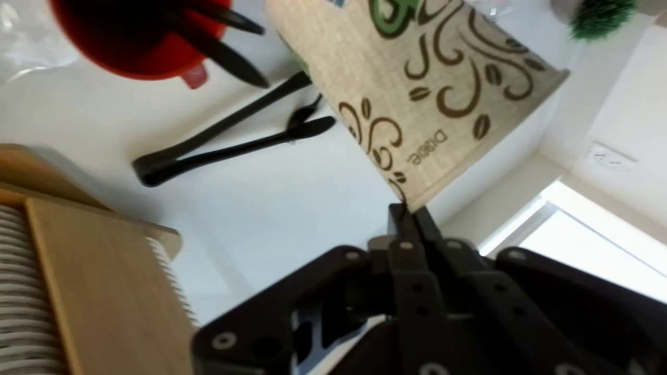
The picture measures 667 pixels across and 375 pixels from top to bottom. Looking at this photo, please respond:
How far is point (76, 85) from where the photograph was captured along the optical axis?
0.959ft

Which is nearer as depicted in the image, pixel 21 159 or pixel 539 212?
pixel 21 159

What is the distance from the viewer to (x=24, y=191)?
284mm

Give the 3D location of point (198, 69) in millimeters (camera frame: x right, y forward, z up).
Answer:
(-91, 254, 80)

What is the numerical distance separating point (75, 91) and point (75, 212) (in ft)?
0.314

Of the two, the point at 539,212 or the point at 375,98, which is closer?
the point at 375,98

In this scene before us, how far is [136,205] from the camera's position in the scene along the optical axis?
15.35 inches

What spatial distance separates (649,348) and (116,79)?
35.5cm

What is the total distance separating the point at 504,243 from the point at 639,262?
0.361 m

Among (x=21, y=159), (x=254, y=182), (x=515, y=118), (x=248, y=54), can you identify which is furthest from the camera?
(x=254, y=182)

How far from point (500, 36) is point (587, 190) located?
1192mm

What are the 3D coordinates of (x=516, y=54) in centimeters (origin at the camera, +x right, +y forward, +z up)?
(6.1, 12.8, 4.5)

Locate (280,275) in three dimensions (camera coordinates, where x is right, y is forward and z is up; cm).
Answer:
(-9.5, 66.3, -15.1)

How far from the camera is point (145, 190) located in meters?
0.387

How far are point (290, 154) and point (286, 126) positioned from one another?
0.051 m

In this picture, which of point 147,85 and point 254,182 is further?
point 254,182

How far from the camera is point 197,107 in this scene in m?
0.369

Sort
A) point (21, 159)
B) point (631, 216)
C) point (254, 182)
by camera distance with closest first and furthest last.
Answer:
point (21, 159)
point (254, 182)
point (631, 216)

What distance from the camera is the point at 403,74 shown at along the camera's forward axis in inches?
5.45

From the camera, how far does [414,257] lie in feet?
0.398

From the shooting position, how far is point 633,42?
836mm

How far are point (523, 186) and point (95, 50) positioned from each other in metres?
1.148

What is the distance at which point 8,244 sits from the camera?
0.256m
